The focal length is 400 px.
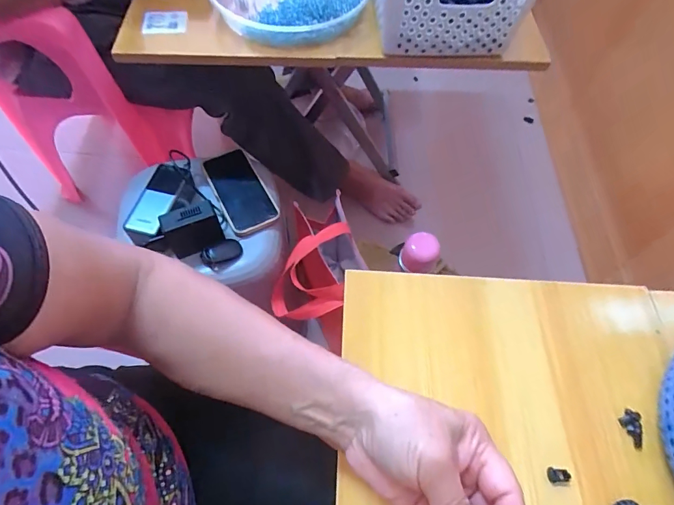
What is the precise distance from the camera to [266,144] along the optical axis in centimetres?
81.6

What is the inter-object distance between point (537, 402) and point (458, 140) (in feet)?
3.68

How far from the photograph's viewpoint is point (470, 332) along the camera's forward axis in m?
0.35

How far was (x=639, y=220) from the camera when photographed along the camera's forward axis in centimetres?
80.2

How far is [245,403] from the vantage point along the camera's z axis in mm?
280

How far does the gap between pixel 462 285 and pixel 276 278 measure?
322 mm

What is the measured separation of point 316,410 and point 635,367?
29.2cm

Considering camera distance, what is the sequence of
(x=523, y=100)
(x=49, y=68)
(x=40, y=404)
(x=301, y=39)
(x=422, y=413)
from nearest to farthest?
(x=40, y=404), (x=422, y=413), (x=301, y=39), (x=49, y=68), (x=523, y=100)

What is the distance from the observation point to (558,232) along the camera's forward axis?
1.30 m

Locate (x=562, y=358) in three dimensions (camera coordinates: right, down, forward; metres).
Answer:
(0.197, 0.093, 0.346)

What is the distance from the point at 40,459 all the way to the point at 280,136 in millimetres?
712

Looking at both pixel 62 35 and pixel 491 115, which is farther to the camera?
pixel 491 115

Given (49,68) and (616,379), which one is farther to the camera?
(49,68)

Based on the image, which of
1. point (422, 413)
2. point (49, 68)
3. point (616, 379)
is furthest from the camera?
point (49, 68)

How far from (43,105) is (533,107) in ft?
4.13

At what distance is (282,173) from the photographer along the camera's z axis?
2.913 ft

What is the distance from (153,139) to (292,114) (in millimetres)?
272

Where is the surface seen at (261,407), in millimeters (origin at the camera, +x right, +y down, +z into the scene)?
(-53, 109, 277)

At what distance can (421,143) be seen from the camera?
4.396 feet

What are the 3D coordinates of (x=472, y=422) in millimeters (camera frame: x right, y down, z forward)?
(85, 107, 250)

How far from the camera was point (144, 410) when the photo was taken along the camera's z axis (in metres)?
0.35

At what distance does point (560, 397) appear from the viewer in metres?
0.33
